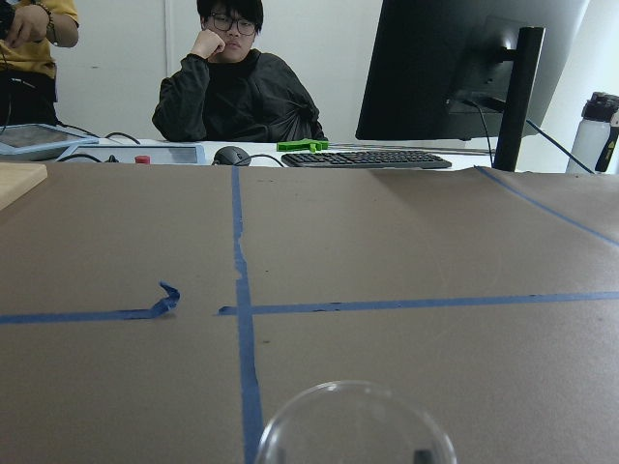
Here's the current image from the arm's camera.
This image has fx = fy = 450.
Which of point (209, 87) and point (338, 207) is at the front, depth-wise?
Answer:
point (338, 207)
How far off is point (338, 207) from point (209, 87)? I need it in cm. Digits only.
Answer:
104.4
Under 50 centimeters from the camera, point (32, 307)? Reply YES or NO.
Answer:
YES
Let me know how far beyond point (156, 331) point (100, 224) sits along the viewing direction. I need it in cm. Digits only.
Answer:
15.1
